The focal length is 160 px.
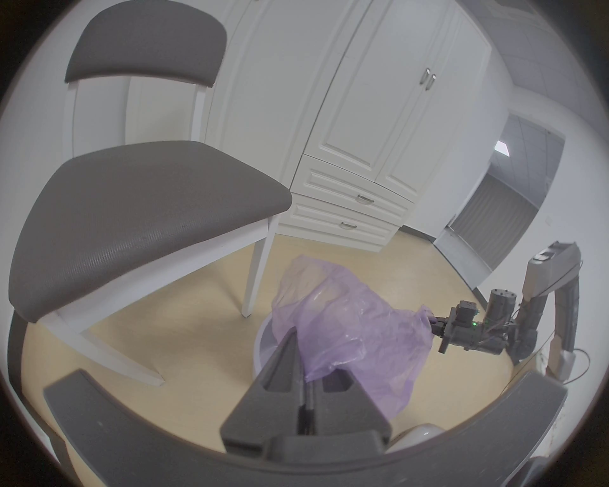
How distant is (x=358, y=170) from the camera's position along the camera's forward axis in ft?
2.377

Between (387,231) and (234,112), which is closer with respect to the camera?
(234,112)

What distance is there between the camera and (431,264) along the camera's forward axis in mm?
1489

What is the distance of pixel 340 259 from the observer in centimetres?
95.0

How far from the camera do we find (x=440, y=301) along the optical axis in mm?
1008

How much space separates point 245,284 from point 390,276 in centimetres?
89.9

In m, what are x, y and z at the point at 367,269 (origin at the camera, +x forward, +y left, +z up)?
(0.978, -0.396, -0.153)

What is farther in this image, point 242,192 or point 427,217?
point 427,217

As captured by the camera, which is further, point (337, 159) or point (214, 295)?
point (337, 159)

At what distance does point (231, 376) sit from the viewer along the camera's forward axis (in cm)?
34.6

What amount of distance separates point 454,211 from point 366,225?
1.979 m

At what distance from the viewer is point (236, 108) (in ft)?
1.541

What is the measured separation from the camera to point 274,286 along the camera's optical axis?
64.8 centimetres

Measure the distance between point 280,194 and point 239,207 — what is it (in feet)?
0.274

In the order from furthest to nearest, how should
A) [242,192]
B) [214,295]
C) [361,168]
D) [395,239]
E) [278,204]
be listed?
[395,239]
[361,168]
[214,295]
[278,204]
[242,192]

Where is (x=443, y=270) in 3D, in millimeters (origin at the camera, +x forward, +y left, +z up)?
(1513, -1596, -304)

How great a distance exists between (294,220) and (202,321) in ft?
2.057

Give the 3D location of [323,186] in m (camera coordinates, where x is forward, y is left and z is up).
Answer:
(0.752, -0.091, 0.273)

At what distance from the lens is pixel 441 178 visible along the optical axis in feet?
4.720

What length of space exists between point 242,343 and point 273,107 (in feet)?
2.660

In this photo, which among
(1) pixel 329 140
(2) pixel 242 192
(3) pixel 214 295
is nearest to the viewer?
(2) pixel 242 192

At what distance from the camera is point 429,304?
36.65 inches

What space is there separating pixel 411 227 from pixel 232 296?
2.121 m
